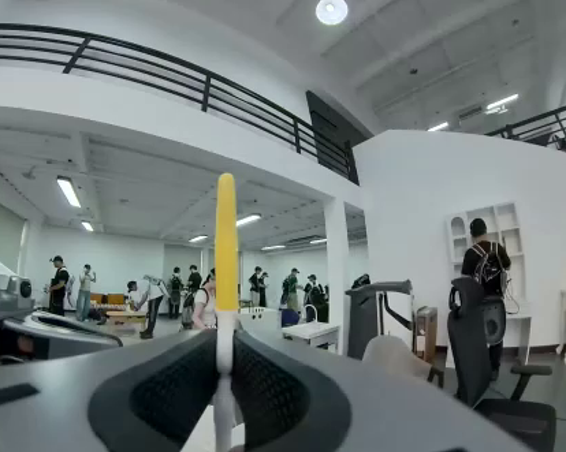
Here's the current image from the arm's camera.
distance camera the point at [119, 178]
Options: 0.72 meters | 1.58 meters | 2.33 meters | 1.07 meters
2.33 meters
In this picture, how far from the camera is the point at [295, 318]?
Options: 8.55 meters | 12.63 meters | 5.79 meters | 3.92 meters
3.92 meters
Which of the point at [371, 276] and the point at [337, 325] is at the greater distance from the camera?
Options: the point at [337, 325] | the point at [371, 276]
the point at [371, 276]
Camera distance of the point at [265, 161]?
Options: 2.34 meters | 8.09 meters | 4.36 meters
2.34 meters
The point at [368, 154] farther than the point at [185, 101] by?
Options: 1.95 meters | 3.04 meters
1.95 meters
Not the pixel distance, the real one: how far is the point at [368, 154] from the point at [119, 178]?
Options: 4.38 meters | 2.02 meters
4.38 meters
dist the point at [265, 161] to the point at [295, 318]?
Options: 4.49 meters | 3.04 meters | 1.39 meters | 2.06 meters
3.04 meters
dist the point at [371, 276] to the point at [337, 325]?
Options: 2.31 meters | 1.19 meters
1.19 meters
